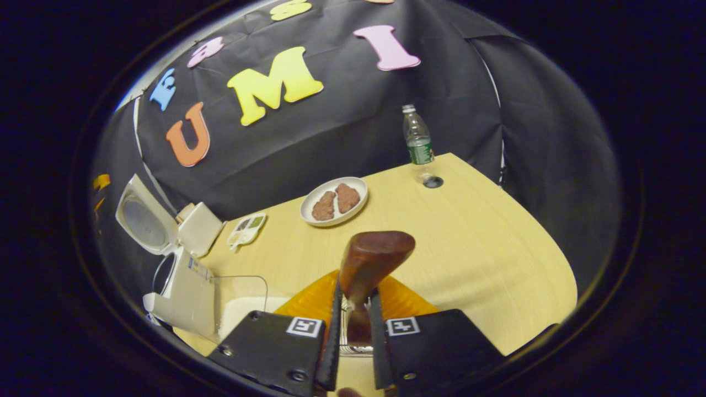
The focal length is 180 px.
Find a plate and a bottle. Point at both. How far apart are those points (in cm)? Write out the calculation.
Plate: at (351, 181), depth ≈ 53.5 cm
Bottle: at (417, 138), depth ≈ 36.9 cm
Difference in the image plane ≈ 18.2 cm
Depth difference = 53.5 − 36.9 = 16.6 cm
Total distance = √(difference in the image plane² + depth difference²) = √(18.2² + 16.6²) = 24.6 cm
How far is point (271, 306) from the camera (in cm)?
25.7
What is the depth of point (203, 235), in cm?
51.8
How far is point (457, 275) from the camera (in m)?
0.210
